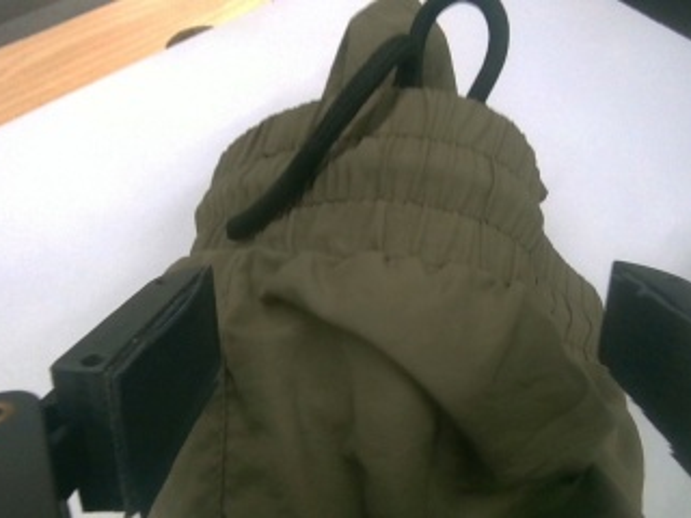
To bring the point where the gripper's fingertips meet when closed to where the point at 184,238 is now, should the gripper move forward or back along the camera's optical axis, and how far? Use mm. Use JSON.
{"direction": "forward", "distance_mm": 116}

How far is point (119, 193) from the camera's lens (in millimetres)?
241

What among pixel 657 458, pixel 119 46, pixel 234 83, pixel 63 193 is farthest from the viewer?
pixel 119 46

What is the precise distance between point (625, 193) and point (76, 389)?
271 mm

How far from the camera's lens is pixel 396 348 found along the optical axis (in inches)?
3.39

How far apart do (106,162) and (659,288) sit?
25.6 cm

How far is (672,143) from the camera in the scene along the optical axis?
26.9 centimetres

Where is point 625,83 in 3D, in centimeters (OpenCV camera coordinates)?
(18.0, -11.4, 29.4)

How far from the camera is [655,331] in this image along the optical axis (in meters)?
0.078

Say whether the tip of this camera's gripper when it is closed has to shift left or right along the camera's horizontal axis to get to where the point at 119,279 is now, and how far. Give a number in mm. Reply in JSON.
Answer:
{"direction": "left", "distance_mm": 117}

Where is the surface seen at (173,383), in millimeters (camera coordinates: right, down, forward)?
(-28, 20, 76)

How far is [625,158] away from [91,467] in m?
0.291

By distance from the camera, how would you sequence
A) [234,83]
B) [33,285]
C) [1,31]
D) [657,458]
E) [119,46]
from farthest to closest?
[1,31] > [119,46] > [234,83] > [33,285] > [657,458]

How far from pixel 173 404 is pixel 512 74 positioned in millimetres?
292

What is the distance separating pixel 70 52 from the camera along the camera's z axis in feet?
1.046

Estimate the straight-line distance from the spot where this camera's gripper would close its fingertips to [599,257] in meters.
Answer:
0.163

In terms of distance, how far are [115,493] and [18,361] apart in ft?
0.561

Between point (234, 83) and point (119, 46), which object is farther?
point (119, 46)

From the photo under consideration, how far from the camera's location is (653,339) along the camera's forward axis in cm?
7.9

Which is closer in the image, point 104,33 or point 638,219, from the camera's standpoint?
point 638,219

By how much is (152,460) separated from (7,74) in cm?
33.9

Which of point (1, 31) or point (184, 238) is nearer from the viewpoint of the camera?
point (184, 238)

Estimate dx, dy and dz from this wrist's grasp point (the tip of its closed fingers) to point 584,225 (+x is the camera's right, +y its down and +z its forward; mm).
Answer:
(110, -24, 126)

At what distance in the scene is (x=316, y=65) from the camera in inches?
11.47

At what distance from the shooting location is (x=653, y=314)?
79 mm

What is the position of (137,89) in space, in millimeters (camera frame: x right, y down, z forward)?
(-123, -100, 278)

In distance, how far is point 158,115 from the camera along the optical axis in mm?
268
